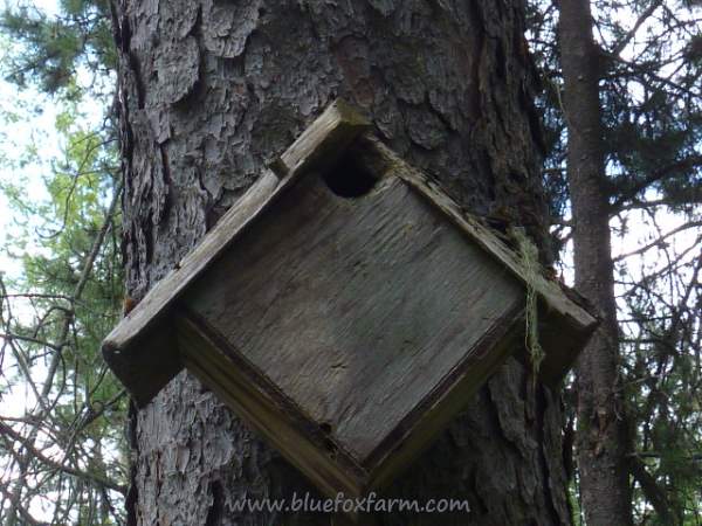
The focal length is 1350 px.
[request] Is the birdhouse roof or pixel [444, 168] the nearer one? Answer in a sentence.
[reply] The birdhouse roof is closer.
[request] Is the weathered wood birdhouse at [342, 309] or pixel [510, 382] the nearer one? Answer in a sentence.
[reply] The weathered wood birdhouse at [342, 309] is closer.
[request] How far does the weathered wood birdhouse at [342, 309] sit from pixel [482, 78]? Tell me briefly.
[reply] Roughly 31.9 centimeters.
